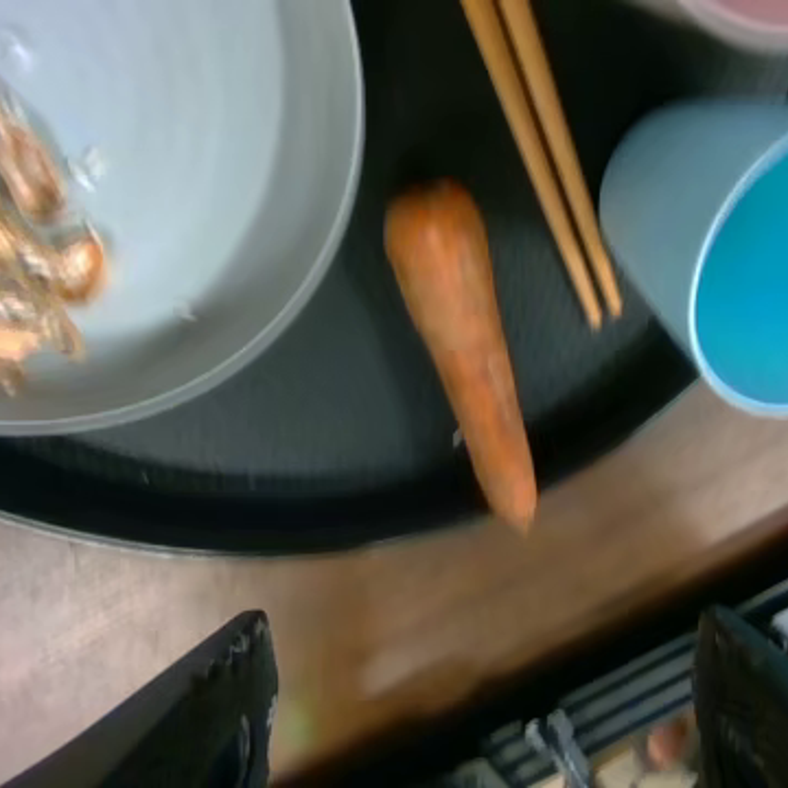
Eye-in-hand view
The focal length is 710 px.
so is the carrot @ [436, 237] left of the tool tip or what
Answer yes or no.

yes

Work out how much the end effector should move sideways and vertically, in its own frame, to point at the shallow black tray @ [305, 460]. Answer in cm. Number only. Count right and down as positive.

(-6.7, 6.2)

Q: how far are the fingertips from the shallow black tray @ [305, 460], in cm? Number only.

17.5

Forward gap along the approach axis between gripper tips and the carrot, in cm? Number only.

12.7

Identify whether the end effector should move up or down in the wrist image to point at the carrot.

up

